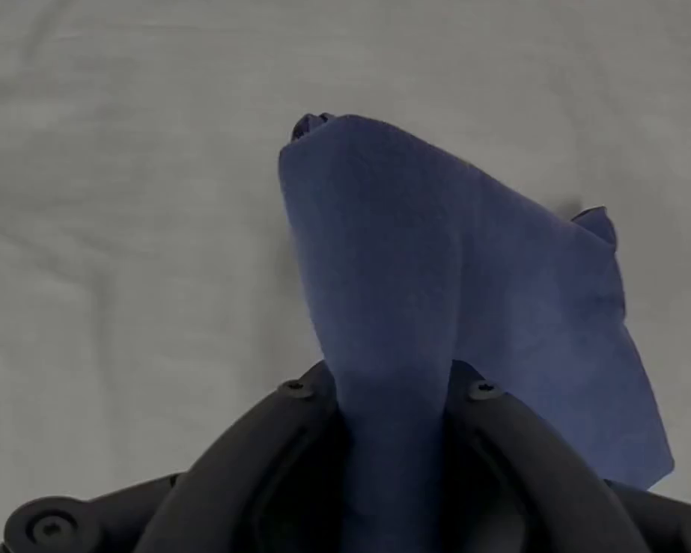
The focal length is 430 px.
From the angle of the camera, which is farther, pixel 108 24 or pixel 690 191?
pixel 108 24

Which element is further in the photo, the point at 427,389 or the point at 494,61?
the point at 494,61

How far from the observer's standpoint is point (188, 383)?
0.769 ft

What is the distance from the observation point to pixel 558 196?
25.6cm

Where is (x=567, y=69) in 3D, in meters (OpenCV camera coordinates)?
(0.181, -0.164, 0.284)

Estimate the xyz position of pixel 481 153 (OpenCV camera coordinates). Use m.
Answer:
(0.091, -0.082, 0.266)

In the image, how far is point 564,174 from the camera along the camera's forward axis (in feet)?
0.854

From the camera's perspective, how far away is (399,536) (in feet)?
0.295

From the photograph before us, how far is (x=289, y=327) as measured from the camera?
0.792ft

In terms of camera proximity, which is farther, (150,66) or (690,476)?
(150,66)

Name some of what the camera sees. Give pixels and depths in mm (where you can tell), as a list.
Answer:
- bed (218,10): 310 mm
- folded blue shirt (424,276)

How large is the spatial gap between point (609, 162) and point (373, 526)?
0.288 meters

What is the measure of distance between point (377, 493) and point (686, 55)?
1.543ft

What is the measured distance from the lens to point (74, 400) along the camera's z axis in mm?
228

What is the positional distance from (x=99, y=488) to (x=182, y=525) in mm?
215

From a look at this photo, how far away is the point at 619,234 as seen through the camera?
248 mm

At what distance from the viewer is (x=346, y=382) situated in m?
0.100

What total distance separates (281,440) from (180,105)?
0.276 m
